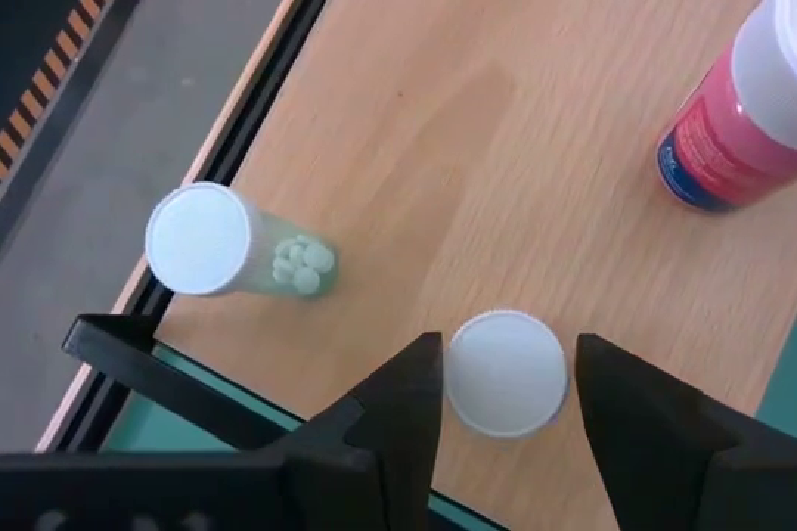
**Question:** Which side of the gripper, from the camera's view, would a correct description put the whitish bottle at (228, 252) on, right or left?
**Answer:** Left

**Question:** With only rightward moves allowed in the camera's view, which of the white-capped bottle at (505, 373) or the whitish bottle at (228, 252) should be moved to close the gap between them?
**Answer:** The whitish bottle

